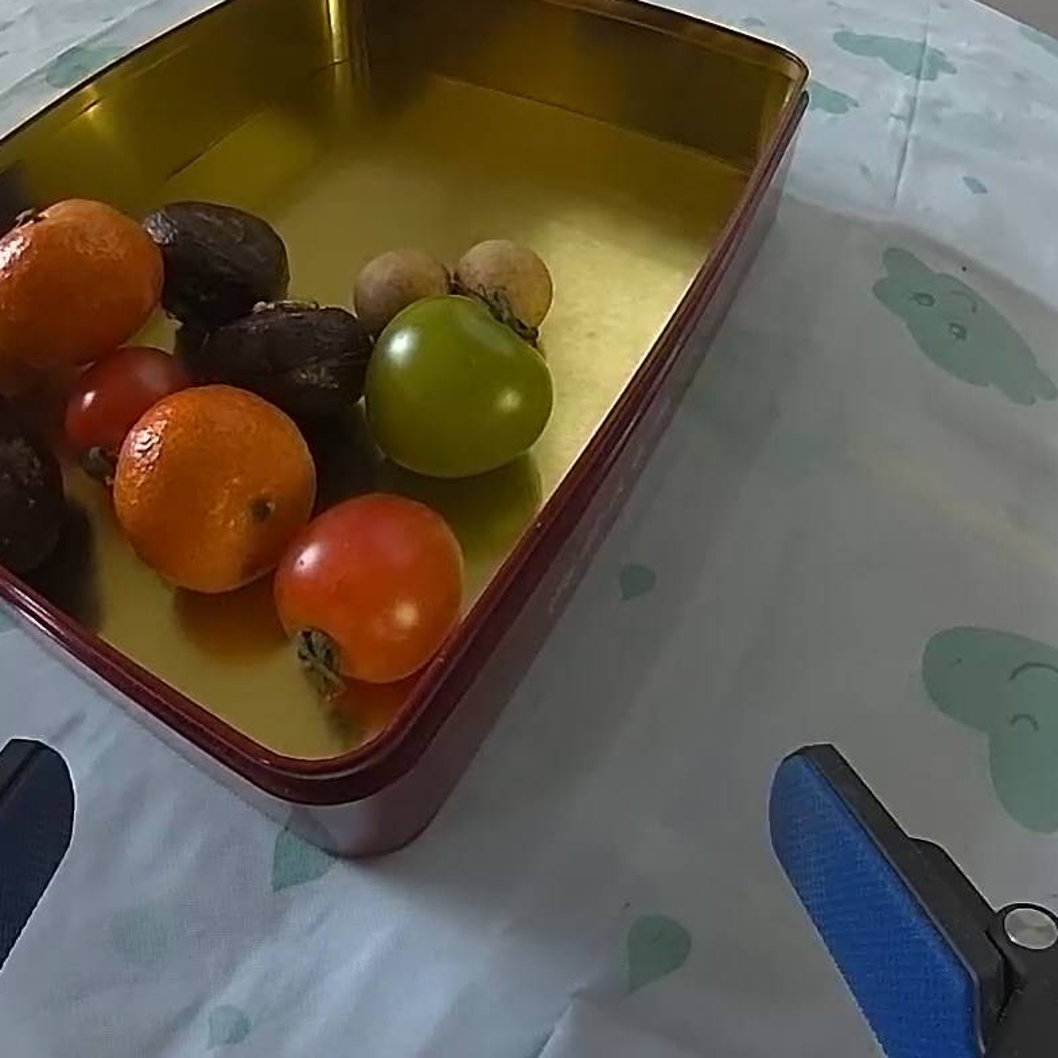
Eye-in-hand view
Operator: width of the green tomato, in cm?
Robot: 4
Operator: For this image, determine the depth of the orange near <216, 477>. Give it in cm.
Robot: 14
